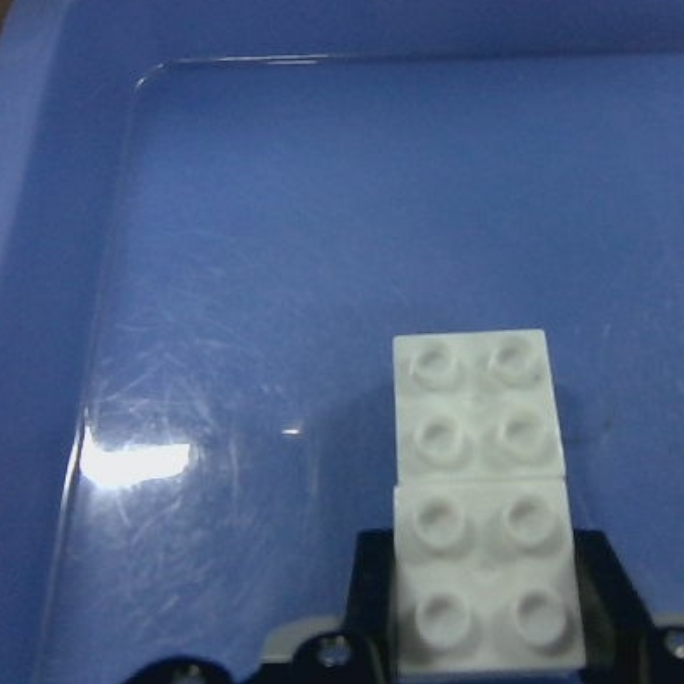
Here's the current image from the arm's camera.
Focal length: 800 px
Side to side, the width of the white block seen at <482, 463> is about 3 centimeters.
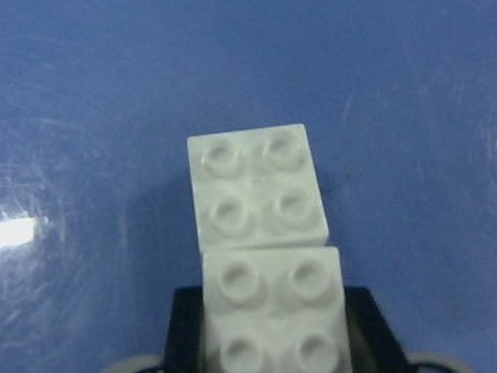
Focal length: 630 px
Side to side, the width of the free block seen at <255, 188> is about 3 centimeters.
